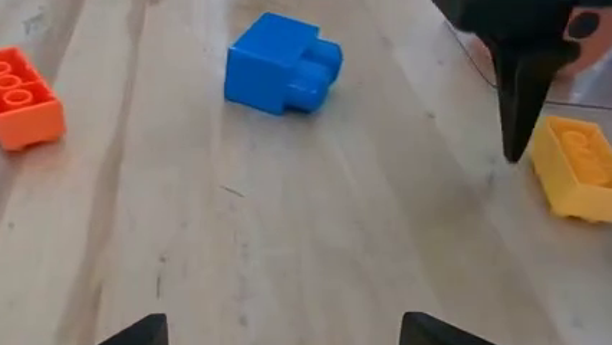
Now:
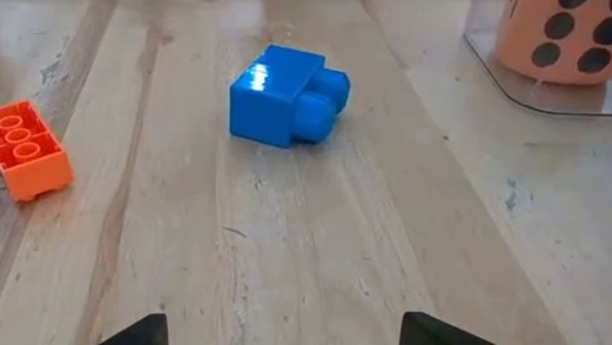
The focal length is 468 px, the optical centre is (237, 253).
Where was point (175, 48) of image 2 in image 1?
[164, 9]
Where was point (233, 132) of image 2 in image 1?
[227, 97]
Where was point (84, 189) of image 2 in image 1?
[76, 141]
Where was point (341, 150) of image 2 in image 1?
[333, 120]
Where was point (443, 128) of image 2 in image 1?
[428, 107]
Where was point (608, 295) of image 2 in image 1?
[578, 265]
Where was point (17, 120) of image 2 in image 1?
[6, 66]
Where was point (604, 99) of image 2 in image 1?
[571, 90]
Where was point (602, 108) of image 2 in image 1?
[570, 98]
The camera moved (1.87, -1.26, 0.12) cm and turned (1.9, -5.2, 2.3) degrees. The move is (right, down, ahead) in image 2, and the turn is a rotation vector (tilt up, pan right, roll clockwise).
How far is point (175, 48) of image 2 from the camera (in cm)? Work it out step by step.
Same point in image 1: (164, 9)
Lens distortion: small
Corrected for the turn = (164, 9) rotated by (-1.9, 5.2, -2.3) degrees = (199, 33)
Parallax in x = 199 - 175 = 24 px
Pixels from centre = 199 - 237 = -38 px
Depth = (focal length * move right - pixels from centre * move ahead) / parallax = (468 * 1.87 - (-38) * 0.12) / 24 = (875.16 - (-4.56)) / 24 = 879.72 / 24 = 36.7 cm
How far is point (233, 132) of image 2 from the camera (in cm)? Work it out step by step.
Same point in image 1: (227, 97)
Lens distortion: small
Corrected for the turn = (227, 97) rotated by (-1.9, 5.2, -2.3) degrees = (264, 114)
Parallax in x = 264 - 233 = 31 px
Pixels from centre = 264 - 237 = 27 px
Depth = (focal length * move right - pixels from centre * move ahead) / parallax = (468 * 1.87 - 27 * 0.12) / 31 = (875.16 - 3.24) / 31 = 871.92 / 31 = 28.1 cm
